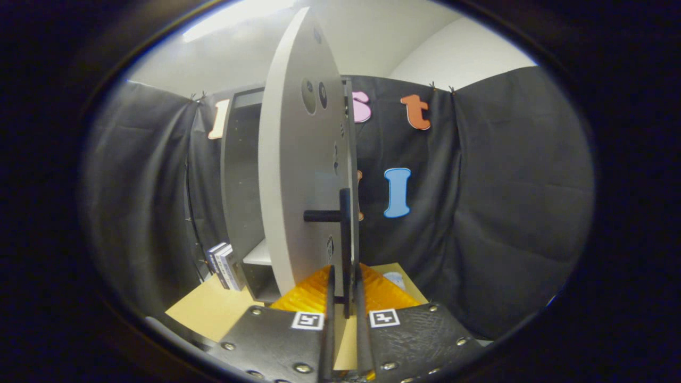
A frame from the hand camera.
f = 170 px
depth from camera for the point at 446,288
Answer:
100.9 centimeters from the camera.
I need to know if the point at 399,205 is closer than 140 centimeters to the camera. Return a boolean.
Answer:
true
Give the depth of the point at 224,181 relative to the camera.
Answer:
About 40.5 centimeters.
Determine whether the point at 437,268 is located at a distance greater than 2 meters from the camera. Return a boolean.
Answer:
false
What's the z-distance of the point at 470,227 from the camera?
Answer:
Close to 89.2 centimeters.
